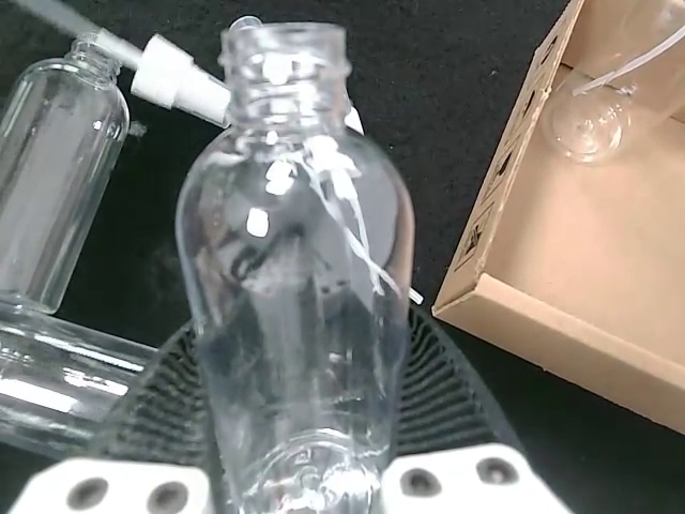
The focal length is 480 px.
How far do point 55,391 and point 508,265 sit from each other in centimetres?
18.9

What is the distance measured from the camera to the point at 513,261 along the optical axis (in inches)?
8.68

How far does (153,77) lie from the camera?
20.6 cm

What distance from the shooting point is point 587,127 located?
0.776 ft

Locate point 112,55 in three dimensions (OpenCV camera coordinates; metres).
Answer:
(-0.093, -0.082, 0.203)

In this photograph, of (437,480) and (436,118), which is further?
(436,118)

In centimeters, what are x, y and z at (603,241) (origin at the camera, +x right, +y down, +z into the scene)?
(12.4, -0.5, 22.8)

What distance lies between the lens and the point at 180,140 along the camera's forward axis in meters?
0.21

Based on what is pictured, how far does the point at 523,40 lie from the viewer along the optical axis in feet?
0.78

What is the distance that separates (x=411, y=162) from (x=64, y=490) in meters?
0.18

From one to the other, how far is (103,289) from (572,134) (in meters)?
0.22

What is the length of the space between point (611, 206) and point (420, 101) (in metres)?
0.10

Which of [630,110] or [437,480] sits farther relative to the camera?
[630,110]

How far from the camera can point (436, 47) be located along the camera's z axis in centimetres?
23.4

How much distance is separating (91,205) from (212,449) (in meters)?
0.13

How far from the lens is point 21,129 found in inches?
7.08

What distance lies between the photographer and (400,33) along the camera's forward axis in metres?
0.24

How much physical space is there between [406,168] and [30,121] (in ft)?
0.49

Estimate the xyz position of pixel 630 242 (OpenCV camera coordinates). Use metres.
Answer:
(0.138, -0.005, 0.229)

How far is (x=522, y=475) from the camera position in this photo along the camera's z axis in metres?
0.08
